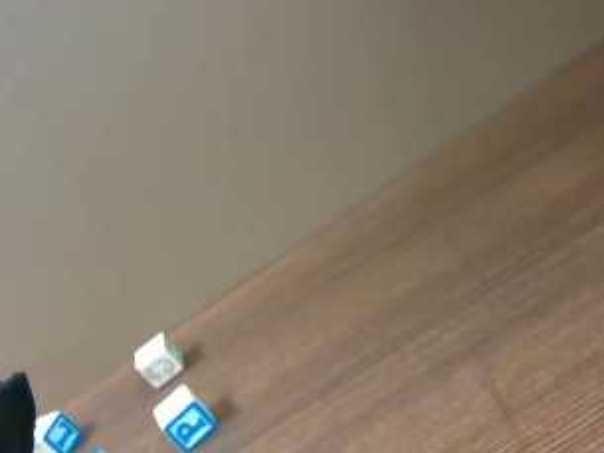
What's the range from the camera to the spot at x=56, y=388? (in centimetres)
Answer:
about 67.7 cm
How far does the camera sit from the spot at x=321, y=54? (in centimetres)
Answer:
about 59.0 cm
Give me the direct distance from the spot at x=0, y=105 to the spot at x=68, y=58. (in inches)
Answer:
about 2.9 in
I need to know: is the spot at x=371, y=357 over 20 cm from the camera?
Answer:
yes
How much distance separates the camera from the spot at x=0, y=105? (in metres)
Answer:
about 0.572 m
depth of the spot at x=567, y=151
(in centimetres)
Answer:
about 49.2 cm
